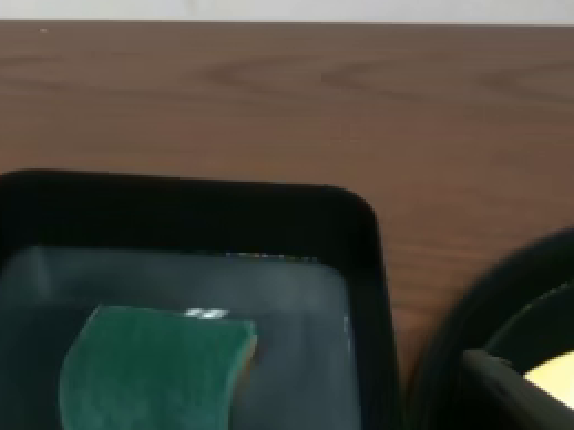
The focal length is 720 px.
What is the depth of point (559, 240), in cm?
33.5
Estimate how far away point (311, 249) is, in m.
0.352
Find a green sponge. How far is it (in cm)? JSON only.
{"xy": [160, 420], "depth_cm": 24.8}
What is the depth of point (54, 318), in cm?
32.8
